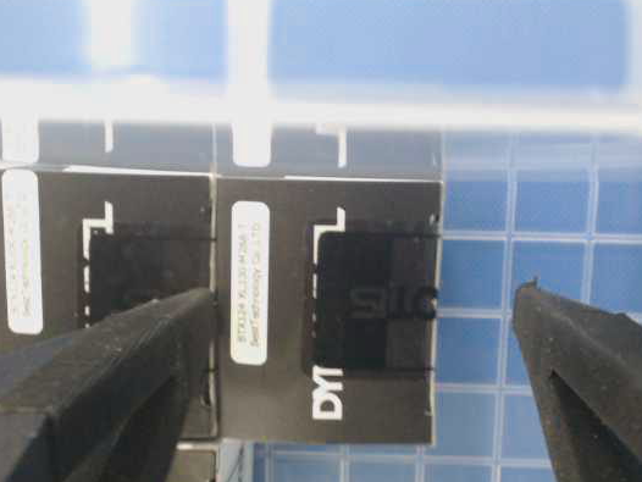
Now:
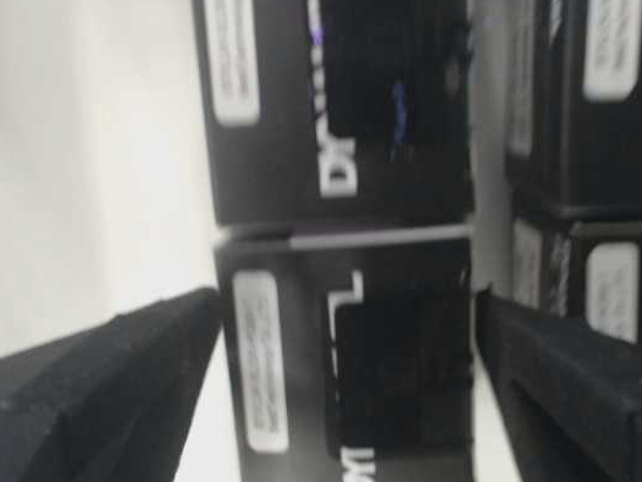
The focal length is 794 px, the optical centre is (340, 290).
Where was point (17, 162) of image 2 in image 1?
out of view
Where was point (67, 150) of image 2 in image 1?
out of view
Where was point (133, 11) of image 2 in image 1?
out of view
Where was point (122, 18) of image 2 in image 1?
out of view
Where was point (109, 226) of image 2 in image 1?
out of view
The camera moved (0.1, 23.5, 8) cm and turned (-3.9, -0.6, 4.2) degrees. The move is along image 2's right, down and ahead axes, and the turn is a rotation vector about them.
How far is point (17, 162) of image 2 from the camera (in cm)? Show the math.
In image 1: out of view, so can't triangulate
Estimated depth ≈ 19.5 cm
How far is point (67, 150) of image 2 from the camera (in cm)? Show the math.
In image 1: out of view, so can't triangulate
Estimated depth ≈ 19.4 cm
